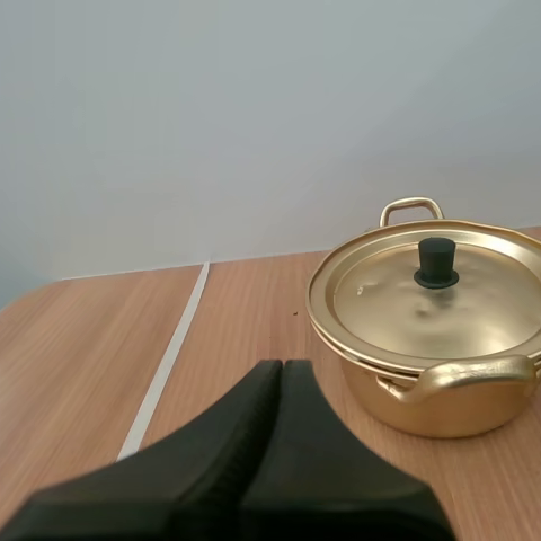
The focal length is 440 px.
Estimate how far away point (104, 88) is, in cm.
40.4
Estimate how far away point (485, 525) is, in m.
0.22
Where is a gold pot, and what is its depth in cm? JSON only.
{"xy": [444, 315], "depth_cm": 25.2}
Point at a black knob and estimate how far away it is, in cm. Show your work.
Position in the image: (437, 275)
Edge pixels: (436, 238), (436, 287)
Apparent size = 287 - 238 = 49 px
Real size ≈ 3.1 cm
Distance = focal length × real size / apparent size = 440 × 3.1 / 49 = 27.8 cm
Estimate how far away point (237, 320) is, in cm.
40.1
